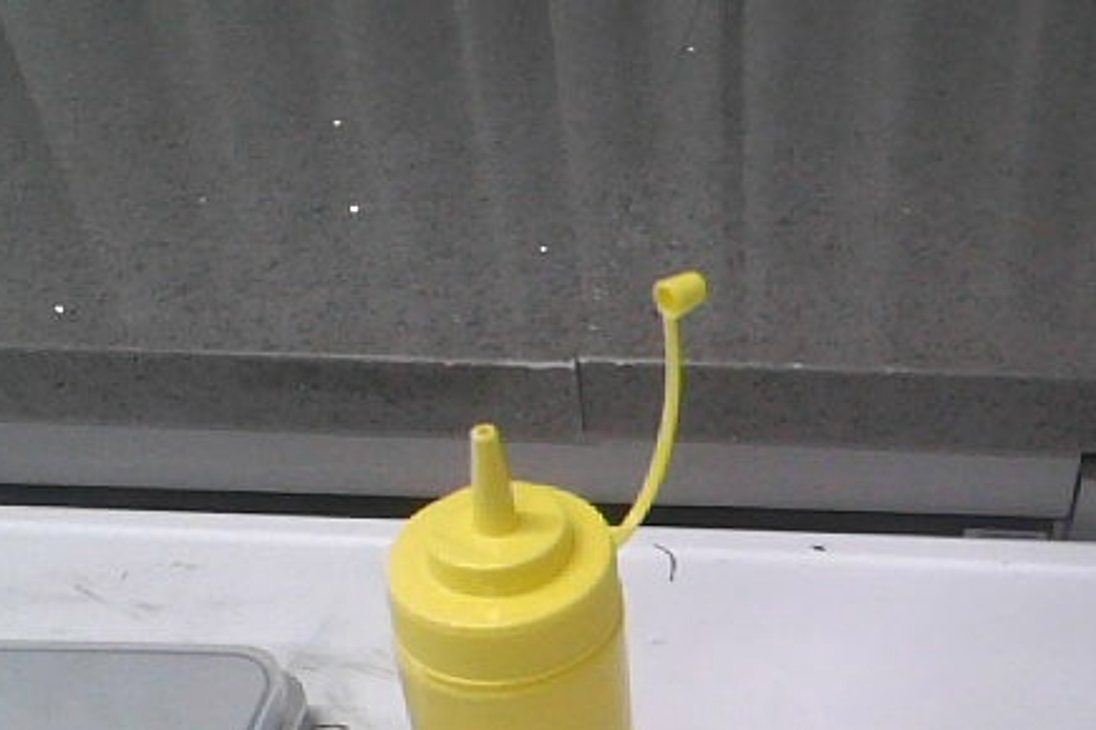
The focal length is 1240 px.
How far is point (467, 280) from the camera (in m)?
0.595
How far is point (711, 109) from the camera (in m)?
0.773
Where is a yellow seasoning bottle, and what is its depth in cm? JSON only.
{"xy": [502, 567], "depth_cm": 30.5}
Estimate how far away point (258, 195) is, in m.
0.677
